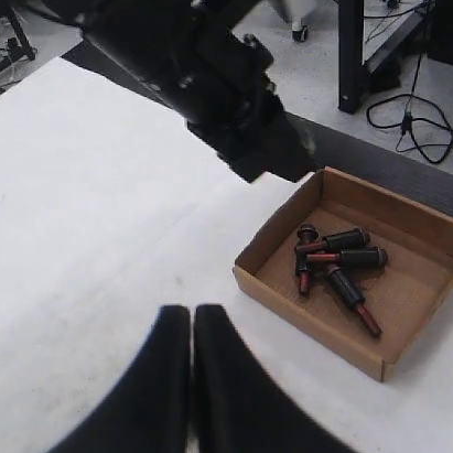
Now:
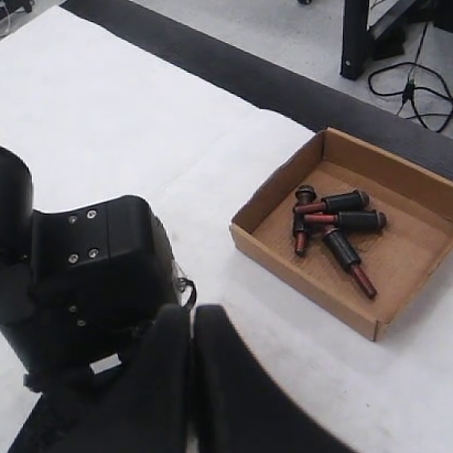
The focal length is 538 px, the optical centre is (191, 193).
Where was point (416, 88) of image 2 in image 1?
[414, 120]
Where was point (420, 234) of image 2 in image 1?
[422, 270]
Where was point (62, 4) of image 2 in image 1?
[63, 56]
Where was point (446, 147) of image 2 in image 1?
[444, 181]
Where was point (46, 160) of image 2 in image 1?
[50, 208]
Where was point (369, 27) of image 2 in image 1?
[364, 61]
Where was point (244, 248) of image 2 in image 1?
[248, 290]
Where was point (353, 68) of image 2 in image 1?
[350, 102]
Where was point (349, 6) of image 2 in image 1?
[344, 43]
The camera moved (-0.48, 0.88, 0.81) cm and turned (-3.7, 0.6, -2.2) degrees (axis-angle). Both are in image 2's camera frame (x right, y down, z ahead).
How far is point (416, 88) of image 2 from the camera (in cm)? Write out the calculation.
In image 1: (414, 120)
Lens distortion: small
Corrected for the turn = (414, 120) rotated by (3.7, -0.6, 2.2) degrees = (413, 93)
Disparity in y = 93 − 88 = 5 px, too small to triangulate
Estimated depth ≈ 158.3 cm
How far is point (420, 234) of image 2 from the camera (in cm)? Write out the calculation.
In image 1: (422, 270)
Lens distortion: small
Corrected for the turn = (422, 270) rotated by (3.7, -0.6, 2.2) degrees = (411, 243)
Disparity in x = 411 − 420 = -9 px, too small to triangulate
Estimated depth ≈ 49.8 cm
